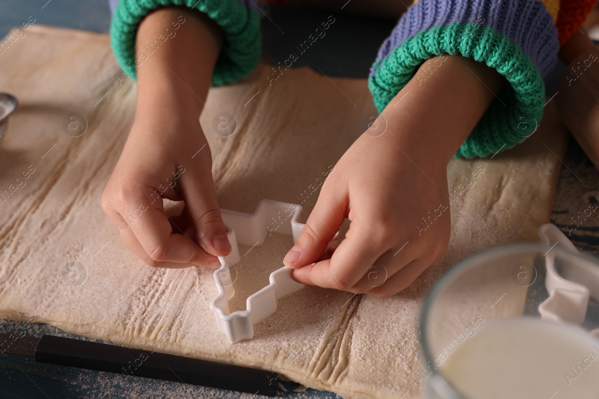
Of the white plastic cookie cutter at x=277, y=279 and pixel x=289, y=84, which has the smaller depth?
white plastic cookie cutter at x=277, y=279
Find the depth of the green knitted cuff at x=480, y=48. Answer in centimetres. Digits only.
37.8
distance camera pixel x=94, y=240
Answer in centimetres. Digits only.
41.1
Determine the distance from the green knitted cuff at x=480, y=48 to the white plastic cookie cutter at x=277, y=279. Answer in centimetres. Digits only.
16.2
